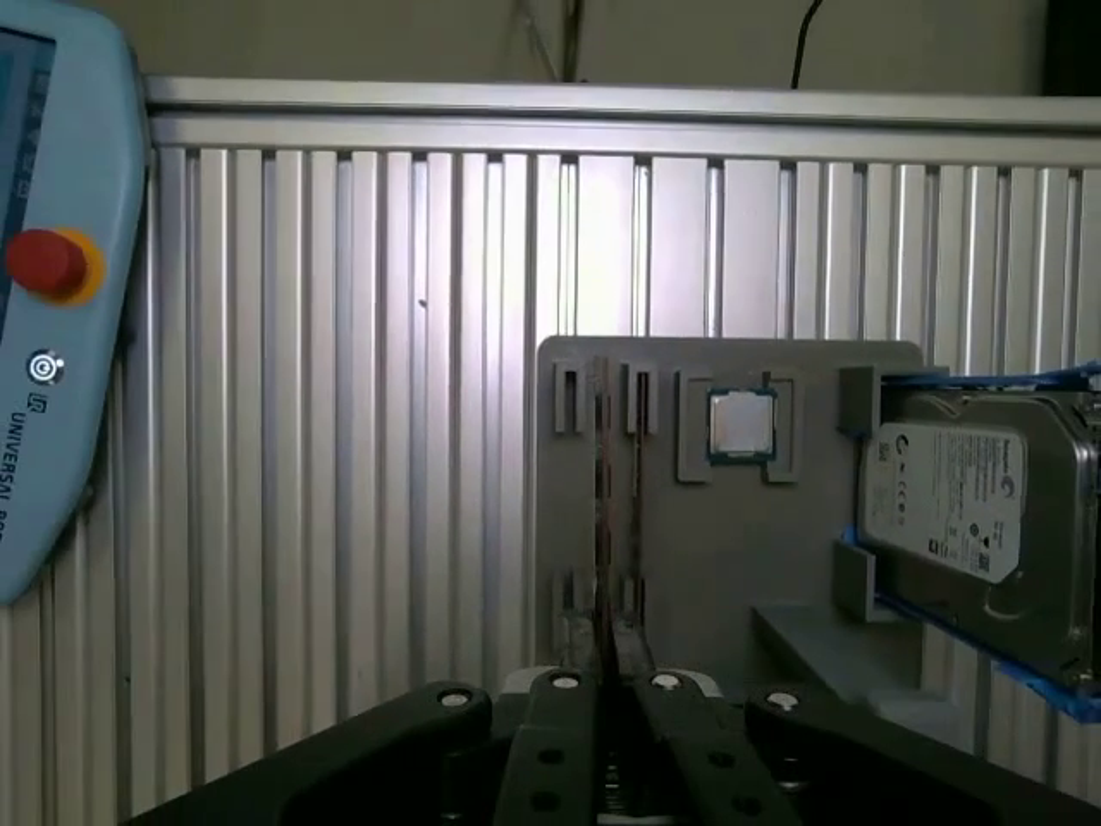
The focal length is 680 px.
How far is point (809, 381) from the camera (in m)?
0.358
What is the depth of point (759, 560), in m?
0.361
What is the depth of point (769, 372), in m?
0.350
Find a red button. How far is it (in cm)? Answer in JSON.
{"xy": [47, 265], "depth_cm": 30.4}
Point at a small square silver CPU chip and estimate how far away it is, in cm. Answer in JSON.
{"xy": [744, 413], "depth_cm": 34.6}
